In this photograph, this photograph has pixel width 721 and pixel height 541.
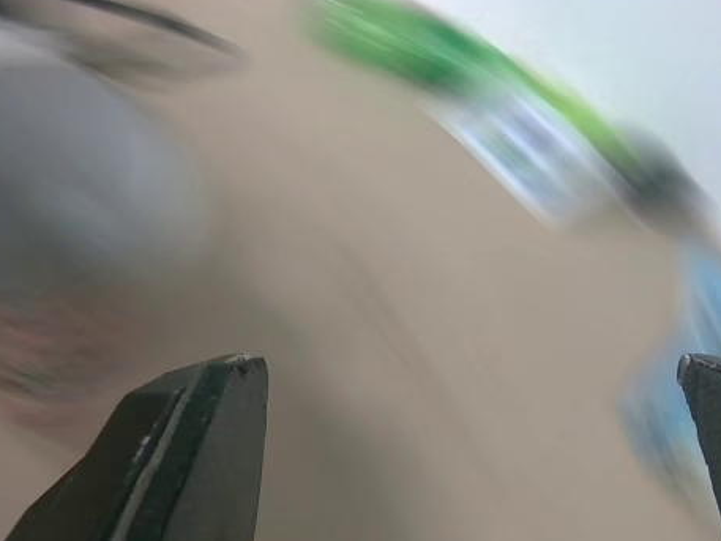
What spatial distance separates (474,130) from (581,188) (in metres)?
0.119

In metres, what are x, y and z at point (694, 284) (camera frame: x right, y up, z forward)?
(0.287, -0.012, 0.506)

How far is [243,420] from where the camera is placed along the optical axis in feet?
0.286

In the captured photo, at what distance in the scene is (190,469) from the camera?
2.59 inches

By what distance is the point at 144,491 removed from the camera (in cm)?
6.2

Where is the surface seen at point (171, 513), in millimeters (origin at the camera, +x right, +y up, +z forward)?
(-19, -24, 61)

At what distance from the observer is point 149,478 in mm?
63

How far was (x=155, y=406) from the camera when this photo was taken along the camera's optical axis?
0.243 ft

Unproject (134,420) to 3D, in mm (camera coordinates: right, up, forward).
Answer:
(-26, -17, 72)

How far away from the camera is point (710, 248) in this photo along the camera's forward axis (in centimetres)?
56.6

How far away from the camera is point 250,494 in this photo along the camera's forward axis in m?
0.089

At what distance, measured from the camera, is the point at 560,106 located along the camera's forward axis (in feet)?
1.955

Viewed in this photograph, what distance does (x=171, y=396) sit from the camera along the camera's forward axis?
76mm
